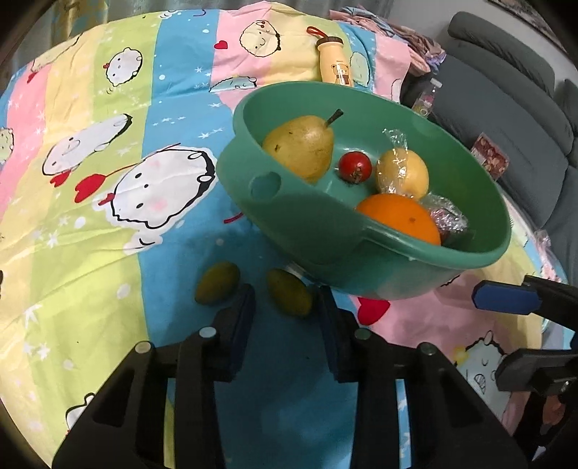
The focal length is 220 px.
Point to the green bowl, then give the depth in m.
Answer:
(325,231), 0.067 m

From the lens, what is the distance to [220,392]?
86 mm

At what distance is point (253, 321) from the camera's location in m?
0.113

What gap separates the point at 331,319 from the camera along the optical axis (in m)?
0.088

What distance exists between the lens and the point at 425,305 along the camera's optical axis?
13.1cm

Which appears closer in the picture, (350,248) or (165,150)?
(350,248)

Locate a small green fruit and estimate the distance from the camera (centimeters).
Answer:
(289, 292), 11.4 centimeters

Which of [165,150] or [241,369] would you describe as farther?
[165,150]

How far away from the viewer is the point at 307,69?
1.338 feet

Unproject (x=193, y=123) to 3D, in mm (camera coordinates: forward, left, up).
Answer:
(235, 122, 142)

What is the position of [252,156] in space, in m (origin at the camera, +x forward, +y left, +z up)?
(0.082, 0.015, 0.031)

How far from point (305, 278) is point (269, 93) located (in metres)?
0.138

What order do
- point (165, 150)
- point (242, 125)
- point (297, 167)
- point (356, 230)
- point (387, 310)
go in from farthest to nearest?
point (165, 150) → point (297, 167) → point (387, 310) → point (242, 125) → point (356, 230)

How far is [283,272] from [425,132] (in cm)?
20.3

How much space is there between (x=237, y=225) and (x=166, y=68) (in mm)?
386

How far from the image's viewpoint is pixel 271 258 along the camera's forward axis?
0.139 metres

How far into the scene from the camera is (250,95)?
0.126 m

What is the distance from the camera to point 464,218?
13.8 cm

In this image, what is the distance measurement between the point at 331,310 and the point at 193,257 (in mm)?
88
